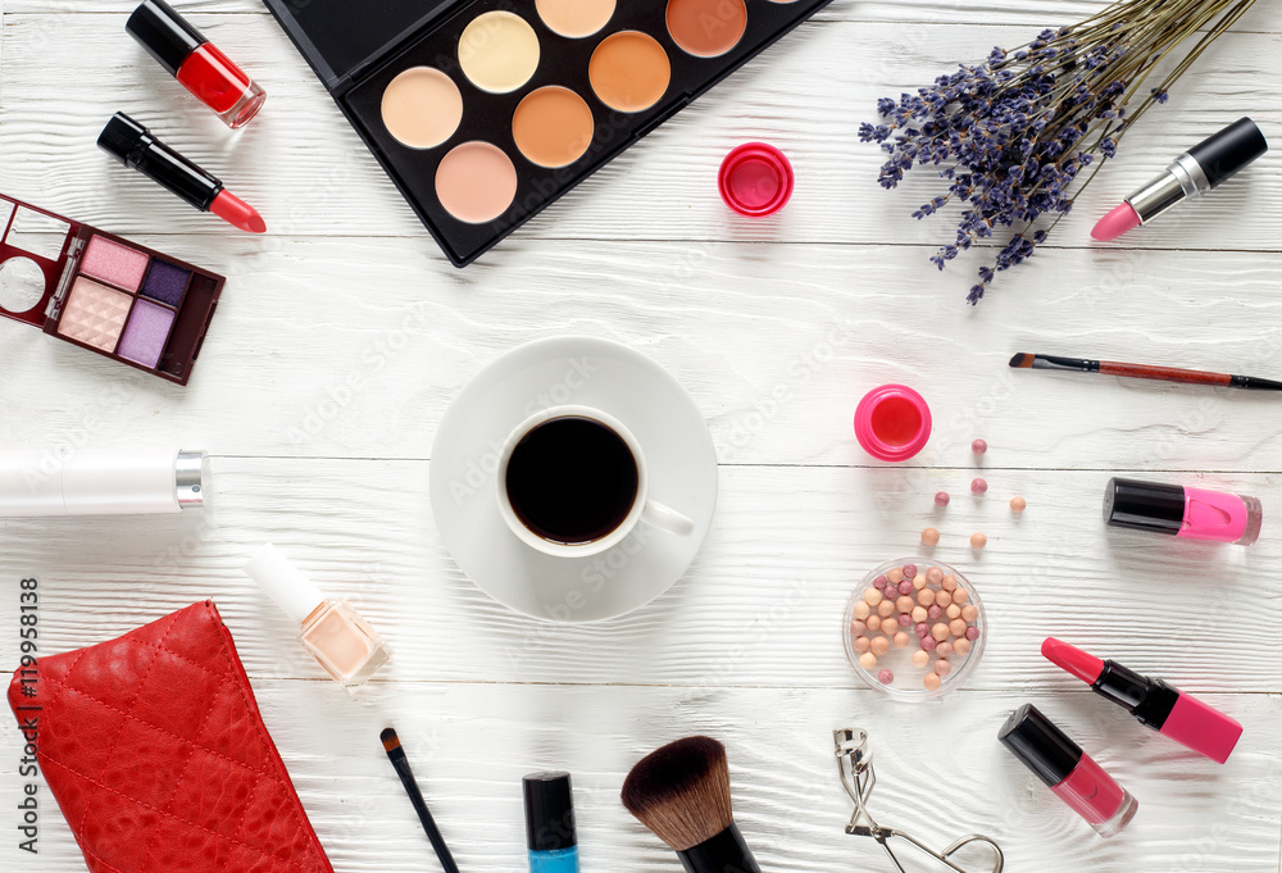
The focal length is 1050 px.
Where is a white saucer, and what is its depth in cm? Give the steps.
Location: (607, 394)
Endpoints: (514, 609), (627, 348)
Size in pixels = √((627 − 514)² + (609 − 348)²) = 284 px
True size ≈ 12.4 cm
Depth = focal length × true size / size in pixels = 1050 × 12.4 / 284 = 45.8 cm
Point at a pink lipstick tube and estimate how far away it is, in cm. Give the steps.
Location: (1150, 701)
Endpoints: (1042, 642), (1235, 745)
Size in pixels = √((1235 − 1042)² + (745 − 642)²) = 219 px
True size ≈ 10.1 cm
Depth = focal length × true size / size in pixels = 1050 × 10.1 / 219 = 48.4 cm
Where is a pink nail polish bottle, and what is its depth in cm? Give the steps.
Location: (1182, 512)
Endpoints: (1104, 499), (1262, 523)
Size in pixels = √((1262 − 1104)² + (523 − 499)²) = 160 px
True size ≈ 7.4 cm
Depth = focal length × true size / size in pixels = 1050 × 7.4 / 160 = 48.6 cm
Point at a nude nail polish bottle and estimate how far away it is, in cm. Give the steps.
Location: (321, 621)
Endpoints: (257, 554), (373, 673)
Size in pixels = √((373 − 257)² + (673 − 554)²) = 166 px
True size ≈ 7.7 cm
Depth = focal length × true size / size in pixels = 1050 × 7.7 / 166 = 48.7 cm
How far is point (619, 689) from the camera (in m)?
0.50
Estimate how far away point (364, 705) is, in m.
0.50
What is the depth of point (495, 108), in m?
0.49
